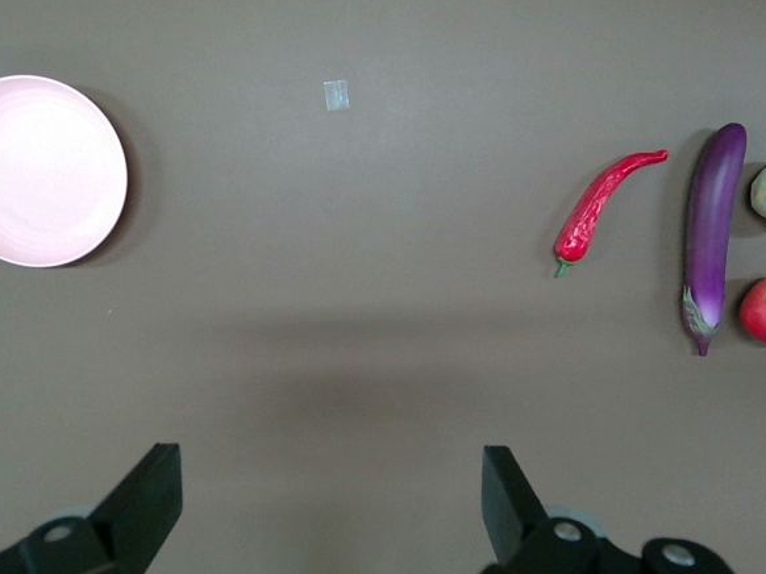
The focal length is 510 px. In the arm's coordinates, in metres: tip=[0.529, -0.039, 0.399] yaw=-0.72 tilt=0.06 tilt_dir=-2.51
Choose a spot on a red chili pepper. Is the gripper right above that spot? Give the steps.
Red chili pepper: pixel (574, 238)
Where the gripper would land: (362, 264)
Gap right in the image: about 0.226 m
Gap up in the image: about 0.026 m
Image right, in the arm's axes = (cos(yaw), sin(yaw)) = (cos(-0.72), sin(-0.72)) = (0.752, -0.659)
Image up, in the arm's axes = (-sin(yaw), cos(yaw)) = (0.659, 0.752)
Move = gap right * image right + gap up * image up = 0.226 * (0.752, -0.659) + 0.026 * (0.659, 0.752) = (0.187, -0.129) m
Target = tip + move = (0.529, -0.039) + (0.187, -0.129) = (0.716, -0.168) m
Length of the move = sqrt(0.187^2 + (-0.129)^2) = 0.227 m
Lined up (within 0.02 m)? 0.227 >= 0.02, so no
